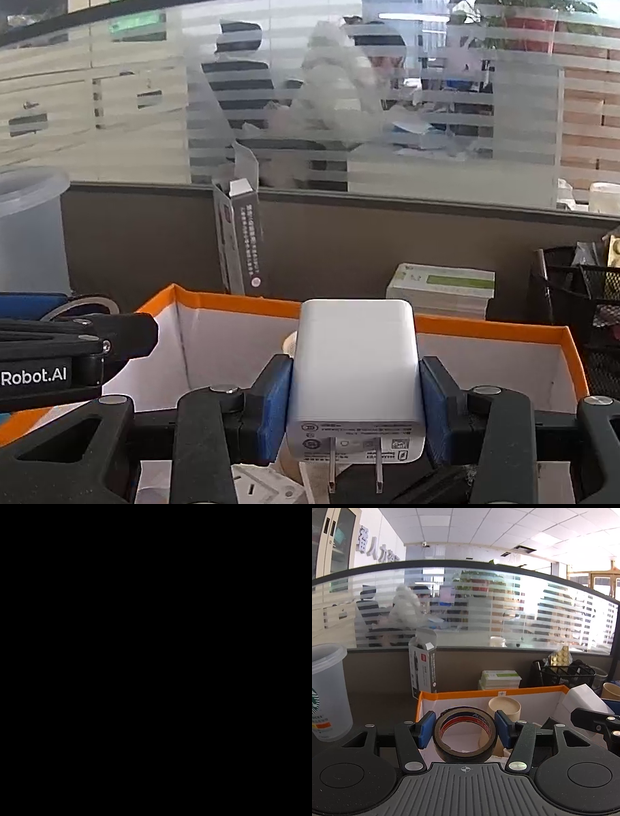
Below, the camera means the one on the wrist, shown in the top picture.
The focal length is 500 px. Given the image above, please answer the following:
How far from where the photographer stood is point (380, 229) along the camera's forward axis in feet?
1.579

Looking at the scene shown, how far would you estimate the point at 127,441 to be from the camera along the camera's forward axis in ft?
0.275

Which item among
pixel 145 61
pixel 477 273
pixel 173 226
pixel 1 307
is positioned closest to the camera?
pixel 1 307

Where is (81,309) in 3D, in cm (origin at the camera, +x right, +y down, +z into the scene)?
(-11.0, 2.7, 22.6)

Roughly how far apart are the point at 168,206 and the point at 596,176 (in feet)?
1.448

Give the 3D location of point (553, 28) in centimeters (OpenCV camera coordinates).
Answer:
(20.4, -19.1, 36.7)

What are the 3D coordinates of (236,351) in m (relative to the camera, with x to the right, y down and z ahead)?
(-0.055, 0.074, 0.374)

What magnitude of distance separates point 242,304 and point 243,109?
22.9cm

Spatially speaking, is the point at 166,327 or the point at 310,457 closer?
the point at 310,457

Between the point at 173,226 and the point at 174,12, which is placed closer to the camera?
the point at 174,12

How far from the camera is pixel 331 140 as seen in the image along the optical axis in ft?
1.560

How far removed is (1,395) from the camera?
0.376 ft

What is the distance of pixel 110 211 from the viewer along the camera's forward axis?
1.946 feet

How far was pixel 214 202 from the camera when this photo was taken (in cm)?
50.5

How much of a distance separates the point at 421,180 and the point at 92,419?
412mm

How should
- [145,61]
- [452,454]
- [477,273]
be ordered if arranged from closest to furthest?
[452,454], [477,273], [145,61]

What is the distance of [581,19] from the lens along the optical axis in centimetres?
35.5

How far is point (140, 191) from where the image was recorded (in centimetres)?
56.7

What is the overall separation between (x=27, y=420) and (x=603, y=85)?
1.597ft

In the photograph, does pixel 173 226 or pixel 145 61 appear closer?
pixel 145 61

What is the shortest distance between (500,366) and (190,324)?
227 millimetres

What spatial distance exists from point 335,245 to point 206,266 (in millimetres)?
156

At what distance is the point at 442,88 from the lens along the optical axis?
42.2 centimetres
